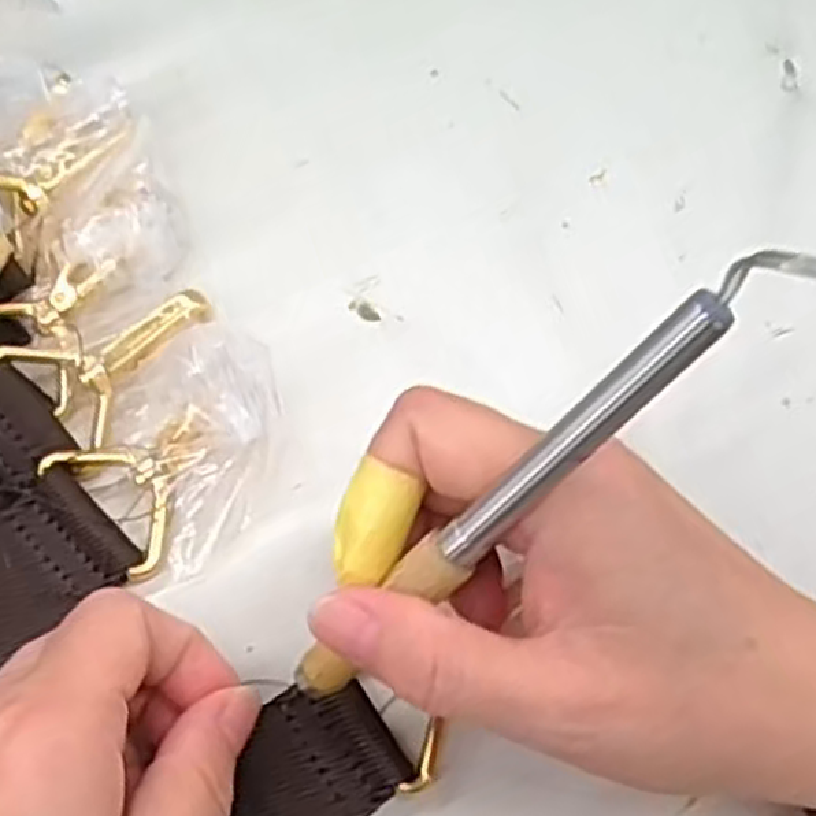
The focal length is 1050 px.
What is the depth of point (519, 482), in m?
0.21
